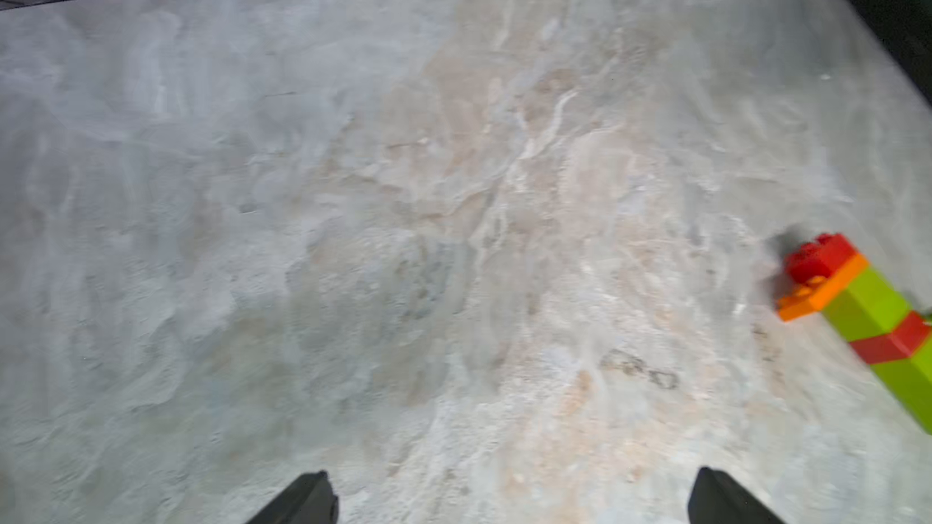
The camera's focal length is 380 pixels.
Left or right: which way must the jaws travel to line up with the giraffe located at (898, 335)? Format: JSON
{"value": "right"}
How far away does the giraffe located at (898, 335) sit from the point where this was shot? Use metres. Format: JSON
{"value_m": 0.263}
